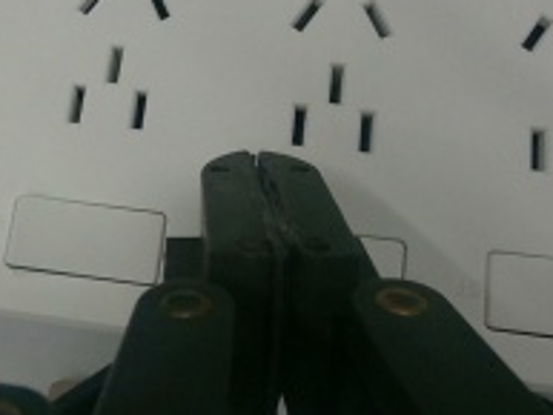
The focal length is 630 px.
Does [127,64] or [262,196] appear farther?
[127,64]

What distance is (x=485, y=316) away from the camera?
11.6 centimetres

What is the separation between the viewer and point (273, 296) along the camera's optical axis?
0.078m

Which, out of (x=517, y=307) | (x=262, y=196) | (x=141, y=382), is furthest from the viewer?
(x=517, y=307)

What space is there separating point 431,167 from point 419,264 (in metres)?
0.018

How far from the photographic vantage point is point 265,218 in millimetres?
83

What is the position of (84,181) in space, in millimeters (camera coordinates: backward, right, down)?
(-118, -37, -5)

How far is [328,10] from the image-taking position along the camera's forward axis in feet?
0.411

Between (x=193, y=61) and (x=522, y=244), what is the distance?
7.0 cm

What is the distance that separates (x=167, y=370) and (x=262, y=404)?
23mm

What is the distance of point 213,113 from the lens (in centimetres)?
12.1

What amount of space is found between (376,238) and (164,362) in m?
0.063

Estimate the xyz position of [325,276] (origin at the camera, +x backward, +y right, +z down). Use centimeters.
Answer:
(-7.6, 0.5, 0.8)

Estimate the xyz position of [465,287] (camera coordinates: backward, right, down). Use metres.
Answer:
(-0.116, 0.033, 0.014)

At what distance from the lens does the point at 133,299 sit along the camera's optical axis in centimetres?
11.5

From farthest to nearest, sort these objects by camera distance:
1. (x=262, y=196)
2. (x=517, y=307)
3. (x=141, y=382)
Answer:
(x=517, y=307), (x=262, y=196), (x=141, y=382)

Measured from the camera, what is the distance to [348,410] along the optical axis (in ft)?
0.251

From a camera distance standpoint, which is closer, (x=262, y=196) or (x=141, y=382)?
(x=141, y=382)

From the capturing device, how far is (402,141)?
12.1cm

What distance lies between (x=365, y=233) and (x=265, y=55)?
40mm

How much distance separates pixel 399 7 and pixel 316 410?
0.270 ft

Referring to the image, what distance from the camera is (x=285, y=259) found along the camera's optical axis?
7.8cm
